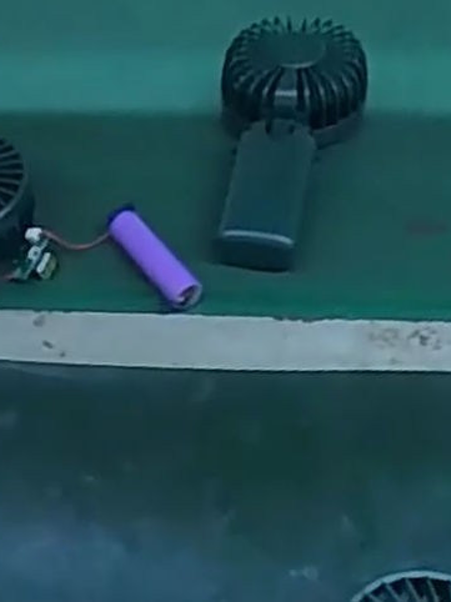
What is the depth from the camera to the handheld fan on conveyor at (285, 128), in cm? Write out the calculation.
Edges: (287, 18), (278, 272)
Actual span across the line of sight ≈ 14.6 cm
Span in pixels = √((287 − 278)² + (272 − 18)²) = 254 px
Focal length ≈ 940 px
Depth = focal length × actual span / span in pixels = 940 × 14.6 / 254 = 54.0 cm
